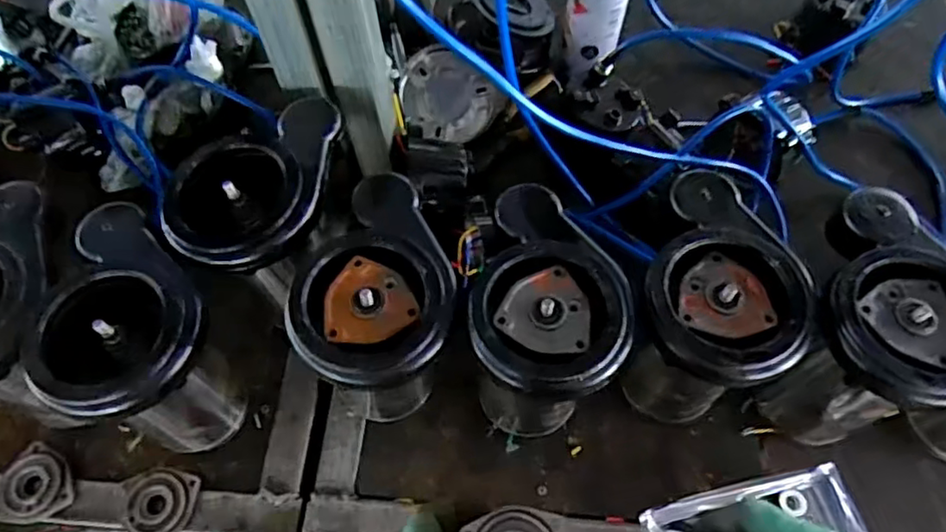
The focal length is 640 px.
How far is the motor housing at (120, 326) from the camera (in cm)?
54.6
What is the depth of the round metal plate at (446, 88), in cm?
70.8
